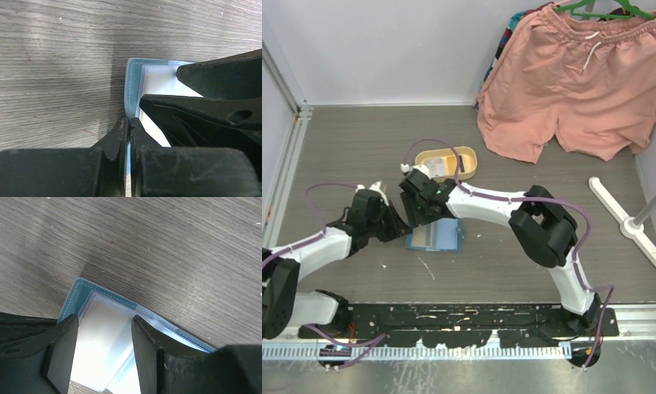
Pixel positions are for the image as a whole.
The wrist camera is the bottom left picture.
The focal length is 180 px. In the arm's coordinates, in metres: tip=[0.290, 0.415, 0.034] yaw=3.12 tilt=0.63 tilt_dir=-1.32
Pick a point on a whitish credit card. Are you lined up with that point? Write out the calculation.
Whitish credit card: pixel (107, 320)
Where the gripper would land if it went straight down: (105, 315)
Offset right in the picture ≈ 0.002 m
Offset up in the picture ≈ -0.005 m
Picture right, in the arm's axes = (cos(yaw), sin(yaw)) = (cos(3.12), sin(3.12)) = (-1.000, 0.022)
Picture up, in the arm's axes = (-sin(yaw), cos(yaw)) = (-0.022, -1.000)
Move = offset right × picture right + offset up × picture up = 0.002 × (-1.000, 0.022) + (-0.005) × (-0.022, -1.000) = (-0.002, 0.005) m
Goal = tip + move = (0.290, 0.415) + (-0.002, 0.005) = (0.288, 0.420) m
Length of the move = √((-0.002)² + 0.005²) = 0.005 m
Lined up (within 0.02 m)? 0.005 < 0.02, so yes
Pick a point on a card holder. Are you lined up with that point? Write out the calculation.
Card holder: pixel (77, 293)
Where the gripper would land if it went straight down: (105, 315)
Offset right in the picture ≈ -0.022 m
Offset up in the picture ≈ 0.021 m
Picture right, in the arm's axes = (cos(yaw), sin(yaw)) = (cos(3.12), sin(3.12)) = (-1.000, 0.022)
Picture up, in the arm's axes = (-sin(yaw), cos(yaw)) = (-0.022, -1.000)
Move = offset right × picture right + offset up × picture up = -0.022 × (-1.000, 0.022) + 0.021 × (-0.022, -1.000) = (0.022, -0.021) m
Goal = tip + move = (0.290, 0.415) + (0.022, -0.021) = (0.312, 0.394) m
Length of the move = √(0.022² + (-0.021)²) = 0.030 m
Lined up (within 0.02 m)? 0.030 ≥ 0.02, so no
